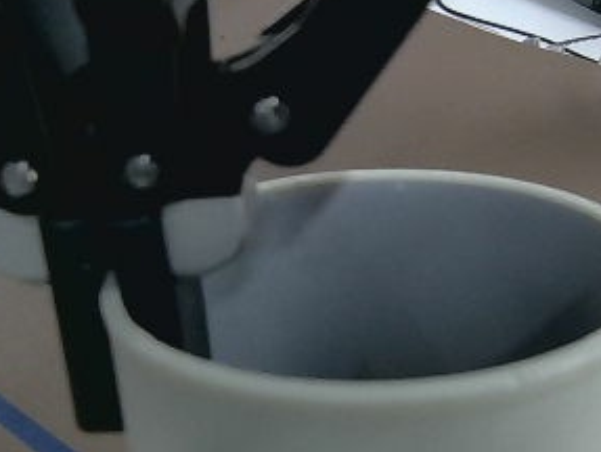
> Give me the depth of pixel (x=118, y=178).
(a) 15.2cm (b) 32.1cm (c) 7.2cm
(a)
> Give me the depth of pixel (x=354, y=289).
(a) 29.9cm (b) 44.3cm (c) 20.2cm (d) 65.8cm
(c)
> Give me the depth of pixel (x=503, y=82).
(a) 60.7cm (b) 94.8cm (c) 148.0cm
(a)
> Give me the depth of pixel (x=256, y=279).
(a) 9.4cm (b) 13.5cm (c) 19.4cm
(c)
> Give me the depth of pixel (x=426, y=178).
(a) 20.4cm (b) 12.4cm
(a)
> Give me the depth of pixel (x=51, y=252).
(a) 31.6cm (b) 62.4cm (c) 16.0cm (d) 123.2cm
(c)
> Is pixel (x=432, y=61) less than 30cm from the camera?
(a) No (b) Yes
(a)
